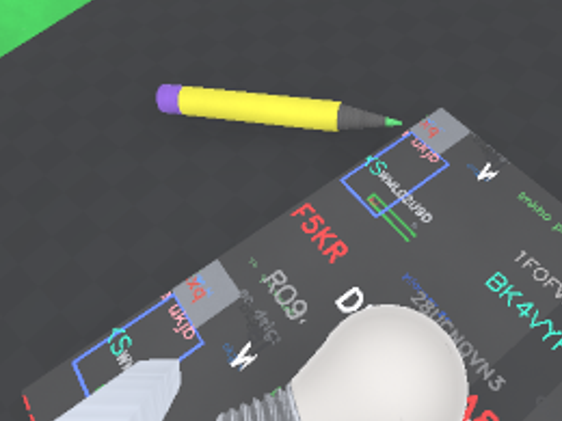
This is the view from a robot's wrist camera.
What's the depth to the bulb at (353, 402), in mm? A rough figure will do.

Around 126 mm

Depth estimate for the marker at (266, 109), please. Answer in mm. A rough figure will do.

Around 258 mm

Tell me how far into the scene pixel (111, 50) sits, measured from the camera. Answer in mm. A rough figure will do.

Around 331 mm

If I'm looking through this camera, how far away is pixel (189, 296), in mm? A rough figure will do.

Around 202 mm

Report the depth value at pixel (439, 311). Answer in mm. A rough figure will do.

Around 178 mm

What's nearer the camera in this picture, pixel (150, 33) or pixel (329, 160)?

Pixel (329, 160)

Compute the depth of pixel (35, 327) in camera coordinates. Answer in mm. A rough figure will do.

Around 231 mm

